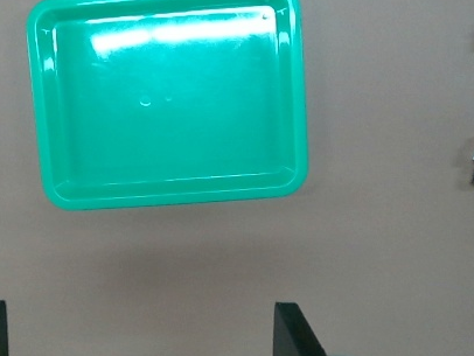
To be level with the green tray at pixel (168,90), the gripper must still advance 43 cm.
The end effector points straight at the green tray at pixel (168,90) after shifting 1 cm right and 9 cm up.
